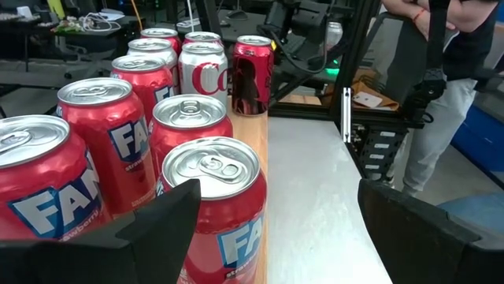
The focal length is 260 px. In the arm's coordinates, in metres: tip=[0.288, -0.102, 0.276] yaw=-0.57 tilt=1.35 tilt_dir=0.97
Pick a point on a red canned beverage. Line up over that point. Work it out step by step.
Red canned beverage: at (53, 208)
Where the gripper would land: below the image
Gap right in the image: about -0.124 m
Gap up in the image: about 0.024 m
Image right, in the arm's axes = (cos(yaw), sin(yaw)) = (cos(-0.57), sin(-0.57)) = (0.842, -0.540)
Image up, in the arm's axes = (-sin(yaw), cos(yaw)) = (0.540, 0.842)
Move = gap right * image right + gap up * image up = -0.124 * (0.842, -0.540) + 0.024 * (0.540, 0.842) = (-0.091, 0.087) m
Goal = tip + move = (0.288, -0.102) + (-0.091, 0.087) = (0.197, -0.015) m
Distance to move = sqrt((-0.091)^2 + 0.087^2) = 0.126 m
Lined up before moving (within 0.02 m)? 0.126 >= 0.02, so no
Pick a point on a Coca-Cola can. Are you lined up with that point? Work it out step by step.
Coca-Cola can: at (201, 59)
Where the gripper would land: below the image
Gap right in the image: about -0.076 m
Gap up in the image: about 0.248 m
Image right, in the arm's axes = (cos(yaw), sin(yaw)) = (cos(-0.57), sin(-0.57)) = (0.842, -0.540)
Image up, in the arm's axes = (-sin(yaw), cos(yaw)) = (0.540, 0.842)
Move = gap right * image right + gap up * image up = -0.076 * (0.842, -0.540) + 0.248 * (0.540, 0.842) = (0.070, 0.250) m
Goal = tip + move = (0.288, -0.102) + (0.070, 0.250) = (0.358, 0.148) m
Distance to move = sqrt(0.070^2 + 0.250^2) = 0.260 m
Lined up (within 0.02 m)? 0.260 >= 0.02, so no
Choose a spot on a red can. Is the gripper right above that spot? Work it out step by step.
Red can: at (253, 54)
Where the gripper would land: below the image
Gap right in the image: about -0.011 m
Gap up in the image: about 0.310 m
Image right, in the arm's axes = (cos(yaw), sin(yaw)) = (cos(-0.57), sin(-0.57)) = (0.842, -0.540)
Image up, in the arm's axes = (-sin(yaw), cos(yaw)) = (0.540, 0.842)
Move = gap right * image right + gap up * image up = -0.011 * (0.842, -0.540) + 0.310 * (0.540, 0.842) = (0.158, 0.267) m
Goal = tip + move = (0.288, -0.102) + (0.158, 0.267) = (0.446, 0.165) m
Distance to move = sqrt(0.158^2 + 0.267^2) = 0.310 m
Lined up (within 0.02 m)? 0.310 >= 0.02, so no
